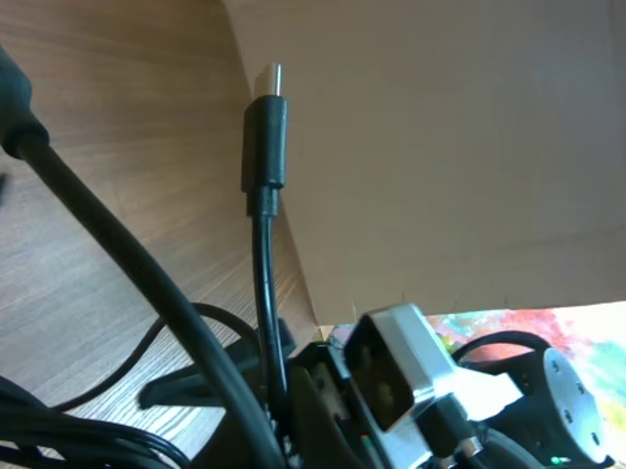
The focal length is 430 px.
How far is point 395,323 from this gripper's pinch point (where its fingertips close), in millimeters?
94

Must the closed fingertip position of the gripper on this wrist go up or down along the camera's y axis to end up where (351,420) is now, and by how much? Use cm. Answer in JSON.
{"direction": "down", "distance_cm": 5.6}

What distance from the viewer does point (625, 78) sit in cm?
74.5

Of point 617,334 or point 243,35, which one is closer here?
point 243,35

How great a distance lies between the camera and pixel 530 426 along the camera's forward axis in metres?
0.215

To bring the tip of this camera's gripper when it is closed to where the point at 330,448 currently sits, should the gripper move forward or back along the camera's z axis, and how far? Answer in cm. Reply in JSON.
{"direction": "back", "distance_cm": 3.5}

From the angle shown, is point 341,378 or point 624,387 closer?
point 341,378

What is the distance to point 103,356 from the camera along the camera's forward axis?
1.601ft

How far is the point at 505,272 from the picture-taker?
893mm

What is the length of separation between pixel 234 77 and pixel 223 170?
0.226 meters

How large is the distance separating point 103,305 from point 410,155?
0.644 metres

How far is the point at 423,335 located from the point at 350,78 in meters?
0.783

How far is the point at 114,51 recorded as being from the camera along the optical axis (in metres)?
0.574

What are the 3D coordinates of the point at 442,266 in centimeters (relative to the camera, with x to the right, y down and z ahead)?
(27.7, 6.9, 92.9)

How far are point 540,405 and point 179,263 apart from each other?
526 mm

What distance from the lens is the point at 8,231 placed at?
1.335 feet

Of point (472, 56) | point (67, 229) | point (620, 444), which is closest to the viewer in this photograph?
point (67, 229)

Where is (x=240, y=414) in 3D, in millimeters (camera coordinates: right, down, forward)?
(-12, 29, 67)

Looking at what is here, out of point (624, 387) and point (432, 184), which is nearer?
point (432, 184)

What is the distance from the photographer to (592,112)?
0.773 m

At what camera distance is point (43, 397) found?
414 mm

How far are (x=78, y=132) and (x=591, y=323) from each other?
7.817 ft

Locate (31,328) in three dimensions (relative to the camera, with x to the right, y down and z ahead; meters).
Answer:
(-0.289, 0.097, 0.413)

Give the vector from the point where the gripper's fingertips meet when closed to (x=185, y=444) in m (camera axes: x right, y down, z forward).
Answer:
(-0.174, 0.267, 0.495)

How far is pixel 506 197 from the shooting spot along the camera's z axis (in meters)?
0.853

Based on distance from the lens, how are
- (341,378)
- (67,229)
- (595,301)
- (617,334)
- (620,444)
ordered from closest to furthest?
(341,378)
(67,229)
(595,301)
(617,334)
(620,444)

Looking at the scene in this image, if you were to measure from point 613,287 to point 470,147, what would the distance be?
0.379m
